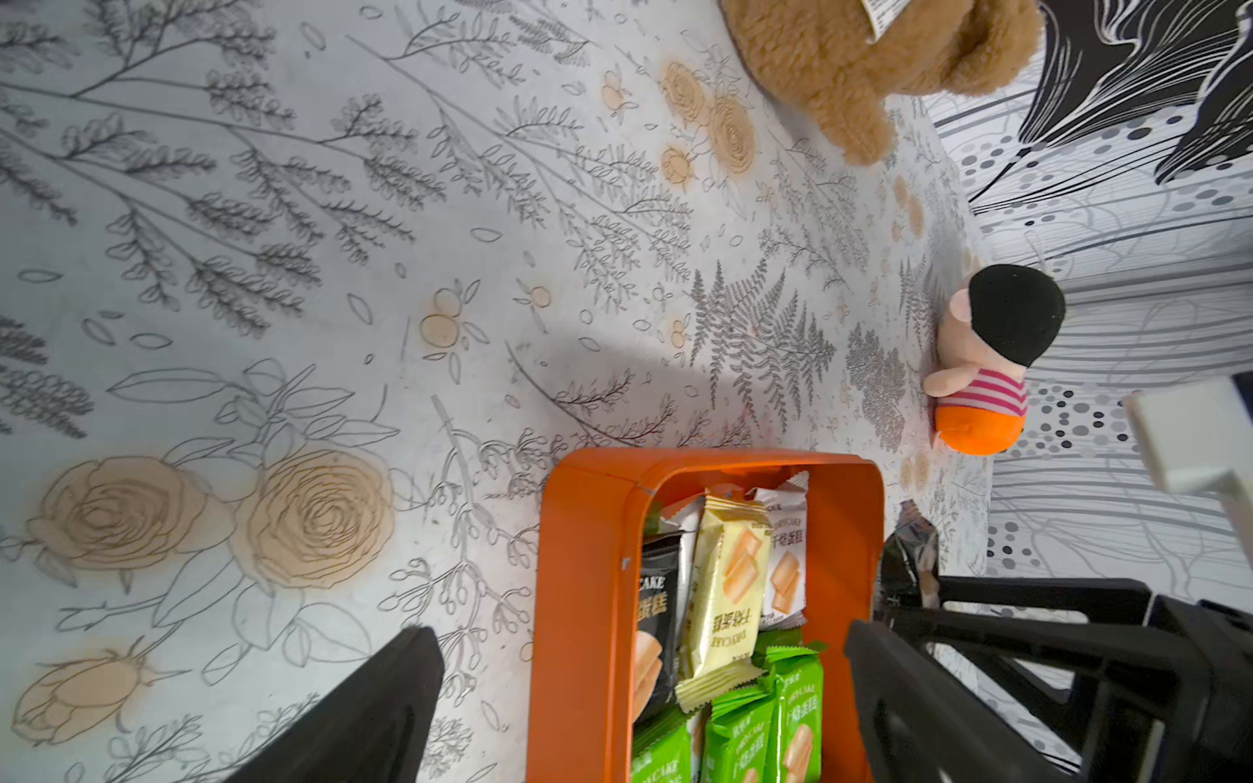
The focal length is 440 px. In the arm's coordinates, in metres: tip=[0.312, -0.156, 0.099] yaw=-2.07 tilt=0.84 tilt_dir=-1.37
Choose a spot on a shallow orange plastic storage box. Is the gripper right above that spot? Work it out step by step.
Shallow orange plastic storage box: pixel (602, 491)
Spot straight below the gripper: (474, 545)
Gap right in the picture ≈ 0.029 m
Gap up in the picture ≈ 0.022 m
Picture right, in the arm's axes = (cos(yaw), sin(yaw)) = (cos(-2.07), sin(-2.07)) = (-0.479, -0.878)
Picture up, in the arm's axes = (-sin(yaw), cos(yaw)) = (0.878, -0.479)
Move = gap right * picture right + gap up * picture up = 0.029 * (-0.479, -0.878) + 0.022 * (0.878, -0.479) = (0.005, -0.036) m
Goal = tip + move = (0.312, -0.156) + (0.005, -0.036) = (0.317, -0.192) m
Length of the move = sqrt(0.005^2 + (-0.036)^2) = 0.036 m
Lined up (within 0.02 m)? 0.036 >= 0.02, so no
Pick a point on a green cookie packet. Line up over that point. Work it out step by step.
Green cookie packet: pixel (663, 740)
Spot straight below the gripper: (474, 545)
Gap right in the picture ≈ 0.066 m
Gap up in the picture ≈ -0.079 m
Picture right, in the arm's axes = (cos(yaw), sin(yaw)) = (cos(-2.07), sin(-2.07)) = (-0.479, -0.878)
Picture up, in the arm's axes = (-sin(yaw), cos(yaw)) = (0.878, -0.479)
Move = gap right * picture right + gap up * picture up = 0.066 * (-0.479, -0.878) + (-0.079) * (0.878, -0.479) = (-0.101, -0.020) m
Goal = tip + move = (0.312, -0.156) + (-0.101, -0.020) = (0.211, -0.176) m
Length of the move = sqrt((-0.101)^2 + (-0.020)^2) = 0.103 m
Already lined up (within 0.02 m)? 0.103 >= 0.02, so no
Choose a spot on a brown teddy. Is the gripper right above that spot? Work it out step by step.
Brown teddy: pixel (824, 28)
Spot straight below the gripper: (474, 545)
Gap right in the picture ≈ 0.148 m
Gap up in the picture ≈ 0.225 m
Picture right, in the arm's axes = (cos(yaw), sin(yaw)) = (cos(-2.07), sin(-2.07)) = (-0.479, -0.878)
Picture up, in the arm's axes = (-sin(yaw), cos(yaw)) = (0.878, -0.479)
Move = gap right * picture right + gap up * picture up = 0.148 * (-0.479, -0.878) + 0.225 * (0.878, -0.479) = (0.127, -0.238) m
Goal = tip + move = (0.312, -0.156) + (0.127, -0.238) = (0.439, -0.394) m
Length of the move = sqrt(0.127^2 + (-0.238)^2) = 0.270 m
Lined up (within 0.02 m)? 0.270 >= 0.02, so no
